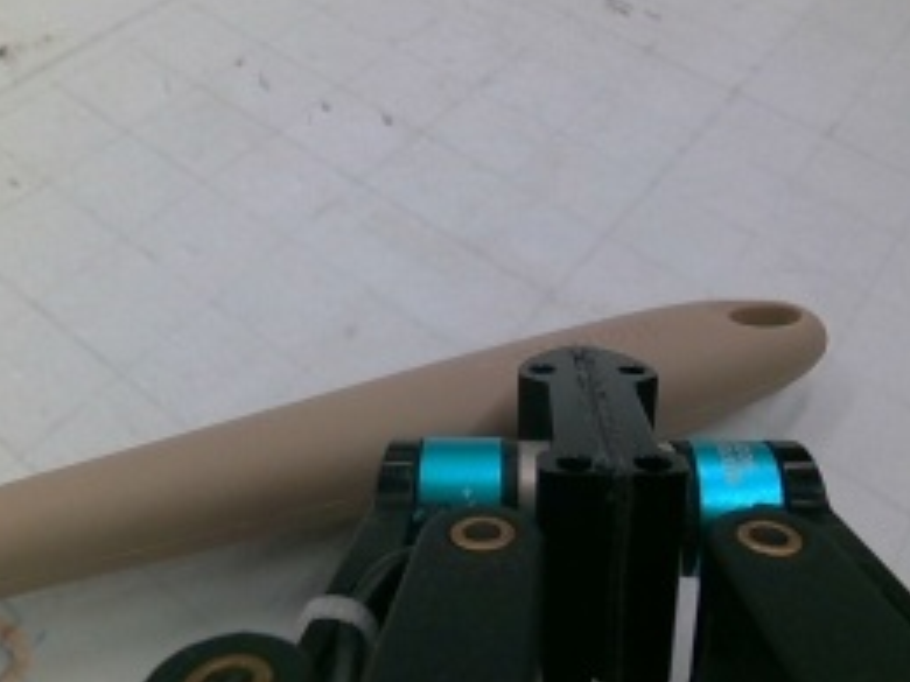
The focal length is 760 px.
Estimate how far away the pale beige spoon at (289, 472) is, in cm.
10.0
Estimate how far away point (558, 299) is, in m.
0.142
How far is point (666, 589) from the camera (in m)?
0.074
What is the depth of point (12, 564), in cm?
9.9
